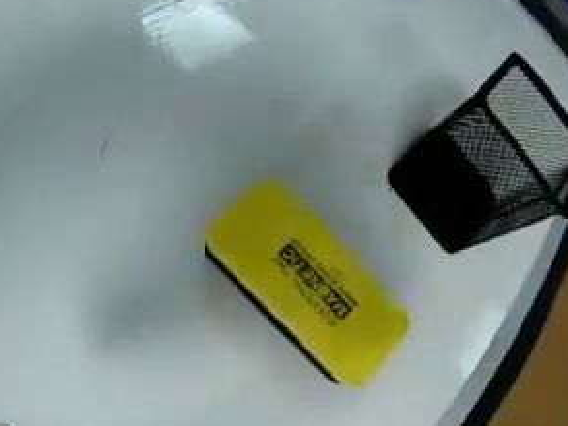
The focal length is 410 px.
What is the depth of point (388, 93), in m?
0.268
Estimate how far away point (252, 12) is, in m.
0.261
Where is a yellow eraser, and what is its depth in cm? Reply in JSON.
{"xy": [268, 241], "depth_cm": 19.5}
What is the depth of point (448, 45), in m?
0.303
